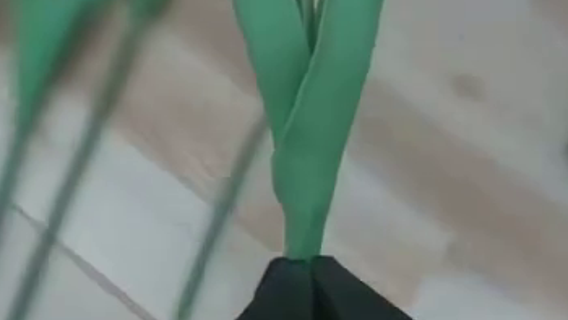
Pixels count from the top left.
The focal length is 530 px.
What's the depth of the spot at x=510, y=311 in this frame?
A. 14.5in B. 28.1in C. 7.5in D. 3.9in
Answer: C. 7.5in
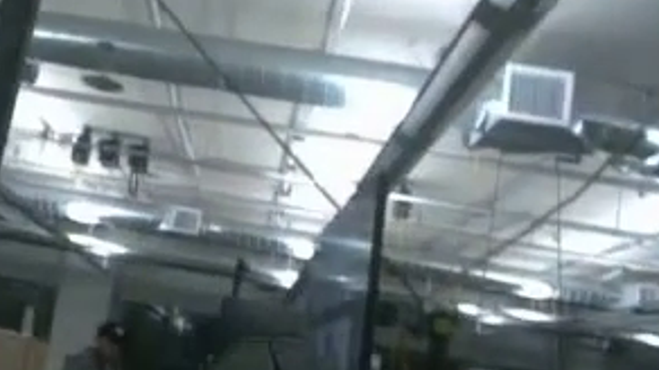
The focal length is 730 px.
What's the depth of the spot at x=46, y=186 in this frame?
A. 126.3in B. 186.7in
Answer: B. 186.7in
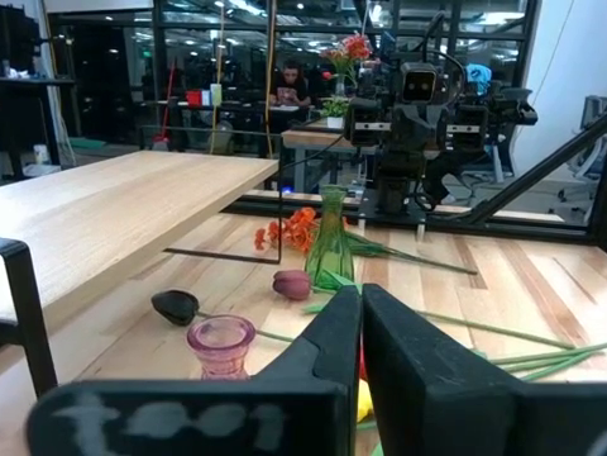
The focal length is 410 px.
What's the depth of the spot at x=315, y=32 in this frame?
A. 164.9in B. 343.5in
Answer: A. 164.9in
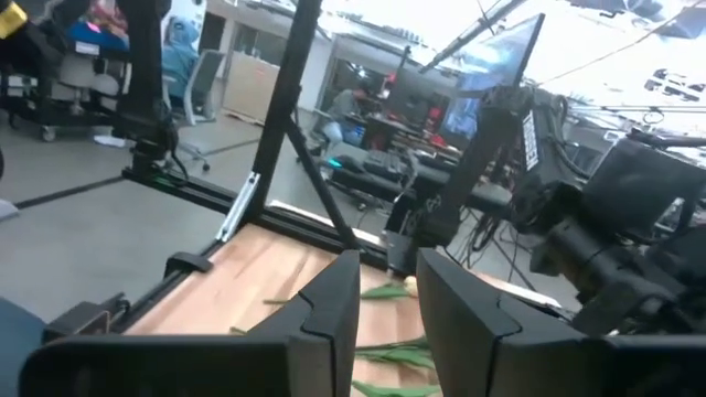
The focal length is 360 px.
What's the depth of the spot at x=211, y=329 in this frame?
A. 17.1in B. 12.1in
Answer: A. 17.1in
